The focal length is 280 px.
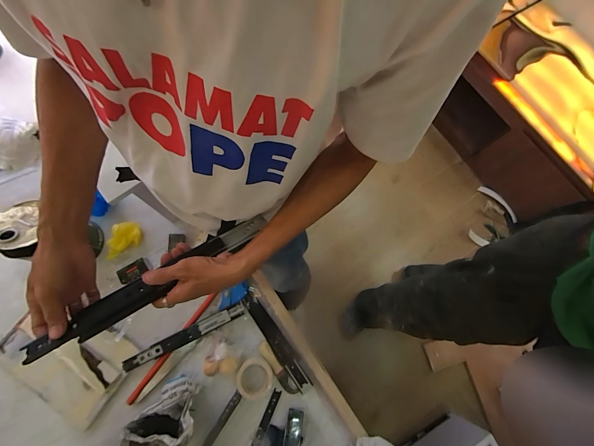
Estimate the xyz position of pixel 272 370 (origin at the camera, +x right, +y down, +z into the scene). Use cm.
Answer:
(-7.3, 44.6, 85.5)

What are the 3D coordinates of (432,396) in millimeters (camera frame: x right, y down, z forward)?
(591, 754, 1231)

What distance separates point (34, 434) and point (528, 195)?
197.9 cm

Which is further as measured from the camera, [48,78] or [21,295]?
[21,295]

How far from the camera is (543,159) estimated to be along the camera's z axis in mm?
1114

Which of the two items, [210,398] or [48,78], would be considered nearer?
[48,78]

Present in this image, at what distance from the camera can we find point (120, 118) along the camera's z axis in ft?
0.93

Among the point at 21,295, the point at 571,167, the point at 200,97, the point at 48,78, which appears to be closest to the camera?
the point at 200,97

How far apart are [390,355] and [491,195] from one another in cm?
93.8

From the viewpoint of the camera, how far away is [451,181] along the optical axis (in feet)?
4.76

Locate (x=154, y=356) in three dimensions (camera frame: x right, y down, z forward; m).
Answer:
(-0.429, 0.402, 0.854)

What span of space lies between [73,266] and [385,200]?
4.112ft

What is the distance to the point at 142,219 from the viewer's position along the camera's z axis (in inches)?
36.61

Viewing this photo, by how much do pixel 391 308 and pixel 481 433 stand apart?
663mm

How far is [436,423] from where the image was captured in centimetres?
119.0

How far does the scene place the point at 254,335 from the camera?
89.7cm

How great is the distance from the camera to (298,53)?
17.2cm

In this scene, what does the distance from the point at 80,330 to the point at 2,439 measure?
848mm

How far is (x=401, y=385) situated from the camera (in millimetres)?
1245

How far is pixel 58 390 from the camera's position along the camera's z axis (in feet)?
2.74

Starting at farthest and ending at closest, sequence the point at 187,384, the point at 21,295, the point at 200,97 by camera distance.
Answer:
the point at 21,295 → the point at 187,384 → the point at 200,97

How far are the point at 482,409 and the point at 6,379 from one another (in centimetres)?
172.7
